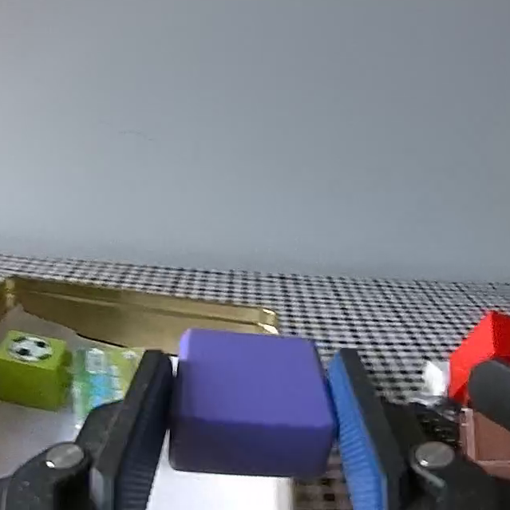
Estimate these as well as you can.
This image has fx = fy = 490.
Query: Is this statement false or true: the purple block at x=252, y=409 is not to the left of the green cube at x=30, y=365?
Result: true
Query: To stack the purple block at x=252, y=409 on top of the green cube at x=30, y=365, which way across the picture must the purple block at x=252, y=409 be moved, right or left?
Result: left
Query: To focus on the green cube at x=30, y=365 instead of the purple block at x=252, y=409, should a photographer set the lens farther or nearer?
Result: farther
